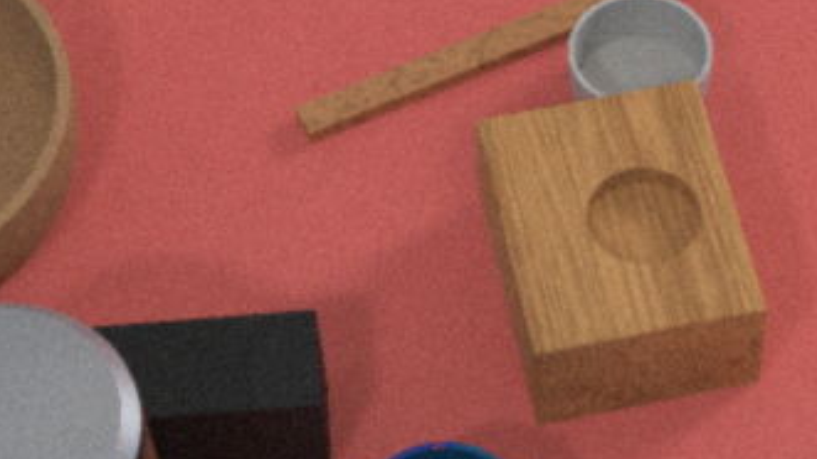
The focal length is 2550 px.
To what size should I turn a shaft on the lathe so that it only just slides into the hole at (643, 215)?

0.033 m

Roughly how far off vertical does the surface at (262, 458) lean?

0°

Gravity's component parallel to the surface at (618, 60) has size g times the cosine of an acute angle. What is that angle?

90°

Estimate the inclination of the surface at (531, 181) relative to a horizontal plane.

0°

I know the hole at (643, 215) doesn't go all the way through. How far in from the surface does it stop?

0.007 m

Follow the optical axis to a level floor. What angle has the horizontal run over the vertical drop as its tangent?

34°

